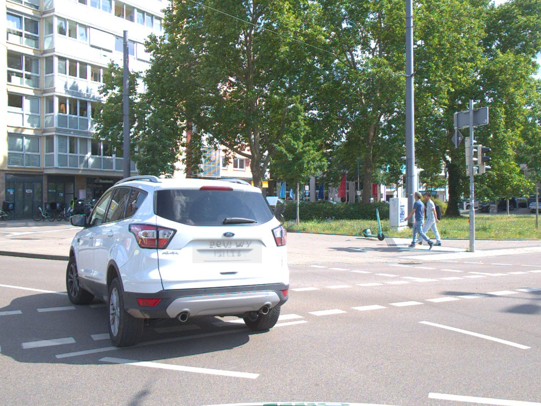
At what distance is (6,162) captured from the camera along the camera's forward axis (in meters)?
37.4

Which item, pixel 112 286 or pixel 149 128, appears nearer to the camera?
pixel 112 286

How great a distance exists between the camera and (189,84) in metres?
38.2

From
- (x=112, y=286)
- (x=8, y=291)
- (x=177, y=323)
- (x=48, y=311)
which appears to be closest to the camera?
(x=177, y=323)

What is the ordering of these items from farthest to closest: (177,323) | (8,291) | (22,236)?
(22,236)
(8,291)
(177,323)

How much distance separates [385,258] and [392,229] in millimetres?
7096

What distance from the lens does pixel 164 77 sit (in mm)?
34808

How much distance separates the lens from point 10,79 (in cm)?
3726

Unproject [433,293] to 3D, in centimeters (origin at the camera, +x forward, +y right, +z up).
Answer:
(871, 261, -138)

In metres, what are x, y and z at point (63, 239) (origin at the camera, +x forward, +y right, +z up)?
(20.69, -7.82, -1.31)

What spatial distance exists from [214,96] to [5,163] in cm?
1612

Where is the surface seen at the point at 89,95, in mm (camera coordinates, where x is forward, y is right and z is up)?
(41692, -13779, 7777)

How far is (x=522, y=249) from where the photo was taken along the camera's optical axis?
56.6 ft

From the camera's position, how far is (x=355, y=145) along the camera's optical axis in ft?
132

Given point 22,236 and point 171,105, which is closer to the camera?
point 22,236

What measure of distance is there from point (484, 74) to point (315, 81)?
1256 cm

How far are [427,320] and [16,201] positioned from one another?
35824 mm

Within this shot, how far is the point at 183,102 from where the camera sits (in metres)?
42.0

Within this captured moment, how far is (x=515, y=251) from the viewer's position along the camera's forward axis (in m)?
16.8

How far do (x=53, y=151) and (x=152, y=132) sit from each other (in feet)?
32.8

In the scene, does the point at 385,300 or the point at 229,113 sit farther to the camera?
the point at 229,113

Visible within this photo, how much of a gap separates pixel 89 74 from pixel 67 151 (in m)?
5.98

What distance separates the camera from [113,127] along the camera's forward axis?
34.5m
